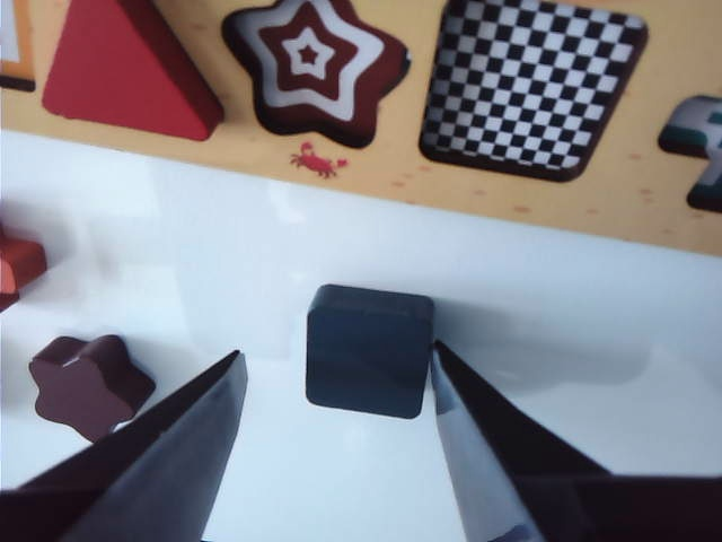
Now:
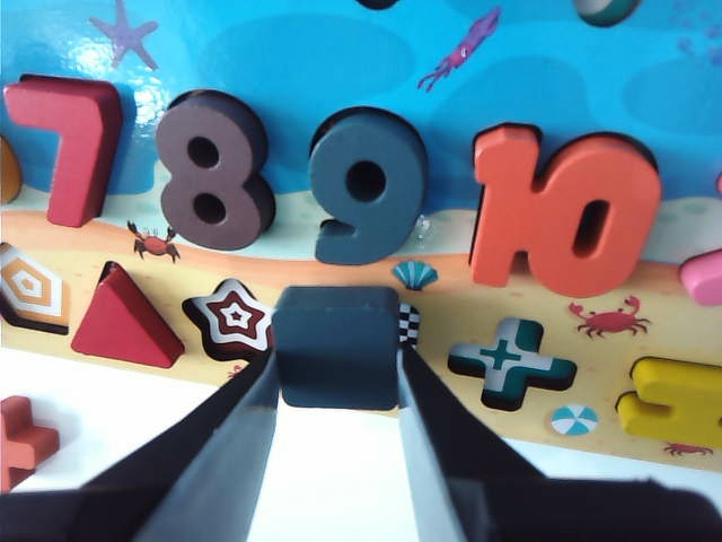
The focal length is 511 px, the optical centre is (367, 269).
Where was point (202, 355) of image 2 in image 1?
[252, 124]
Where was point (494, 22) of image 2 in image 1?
out of view
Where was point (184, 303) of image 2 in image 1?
[225, 24]
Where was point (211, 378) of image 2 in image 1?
[266, 168]
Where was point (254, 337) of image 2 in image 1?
[334, 96]
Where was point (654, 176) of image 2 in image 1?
out of view
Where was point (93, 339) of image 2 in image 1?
[76, 91]
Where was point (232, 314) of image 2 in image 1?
[302, 51]
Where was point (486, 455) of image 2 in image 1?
on the gripper
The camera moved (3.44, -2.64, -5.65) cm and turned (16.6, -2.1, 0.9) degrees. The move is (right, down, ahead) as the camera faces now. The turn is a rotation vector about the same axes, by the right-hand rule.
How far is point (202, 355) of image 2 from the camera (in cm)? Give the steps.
Match in image 1: (252, 124)
Lens distortion: small
Corrected for the turn = (252, 124) rotated by (-16.6, 2.1, -0.9) degrees = (275, 278)
Parallax in y = 278 − 355 = -77 px
Pixels from centre = 278 − 269 = 9 px
Depth = (focal length × move down − pixels from centre × move ahead) ÷ parallax = (511 × (-2.64) − 9 × (-5.65)) ÷ (-77) = (-1349.04 − (-50.85)) ÷ (-77) = -1298.19 ÷ (-77) = 16.9 cm
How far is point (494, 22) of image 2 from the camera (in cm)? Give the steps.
Match in image 1: out of view, so can't triangulate
Depth by eye ≈ 10.4 cm
